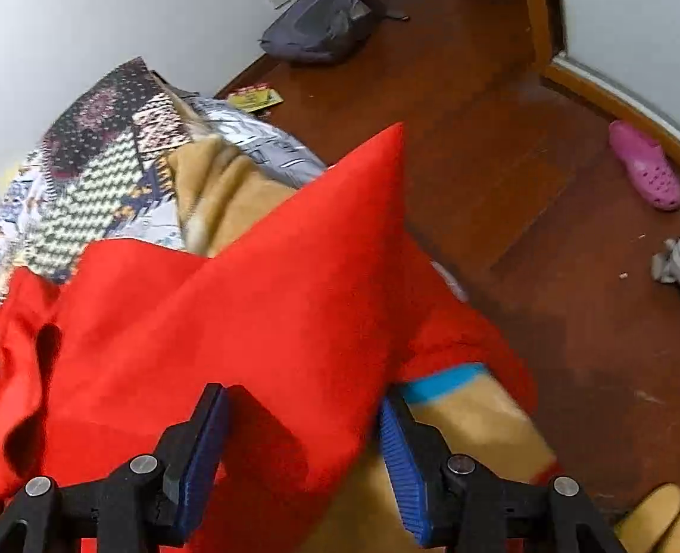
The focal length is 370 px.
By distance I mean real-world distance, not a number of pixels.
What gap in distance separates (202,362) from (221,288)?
0.094 feet

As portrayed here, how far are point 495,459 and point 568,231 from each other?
0.690 metres

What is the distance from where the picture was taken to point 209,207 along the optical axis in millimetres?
221

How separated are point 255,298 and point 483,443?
0.302 feet

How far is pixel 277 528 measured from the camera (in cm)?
9.2

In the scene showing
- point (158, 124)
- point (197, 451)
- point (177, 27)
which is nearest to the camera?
point (197, 451)

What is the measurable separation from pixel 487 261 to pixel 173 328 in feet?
2.151

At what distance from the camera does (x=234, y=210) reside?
0.731 feet

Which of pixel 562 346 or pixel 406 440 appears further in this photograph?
pixel 562 346

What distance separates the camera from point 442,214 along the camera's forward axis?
29.94 inches

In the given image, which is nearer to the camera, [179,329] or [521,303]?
[179,329]

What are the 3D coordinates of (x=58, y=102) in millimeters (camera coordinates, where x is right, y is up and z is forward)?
(-976, 662, 919)

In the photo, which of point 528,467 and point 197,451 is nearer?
point 197,451

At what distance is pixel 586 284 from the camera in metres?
0.582

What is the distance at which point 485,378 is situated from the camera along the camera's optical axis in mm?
119

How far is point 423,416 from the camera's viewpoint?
11.2 centimetres

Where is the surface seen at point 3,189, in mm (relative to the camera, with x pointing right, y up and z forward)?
(-1282, 382, 944)

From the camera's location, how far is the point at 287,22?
103.2 cm

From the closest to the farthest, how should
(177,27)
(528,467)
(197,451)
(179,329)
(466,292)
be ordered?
(197,451) → (528,467) → (179,329) → (466,292) → (177,27)

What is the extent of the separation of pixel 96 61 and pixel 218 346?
1384 mm

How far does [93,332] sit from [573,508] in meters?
0.214

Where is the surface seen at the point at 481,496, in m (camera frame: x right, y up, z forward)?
(0.031, -0.044, 0.062)

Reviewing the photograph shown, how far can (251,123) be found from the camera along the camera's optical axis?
518 millimetres
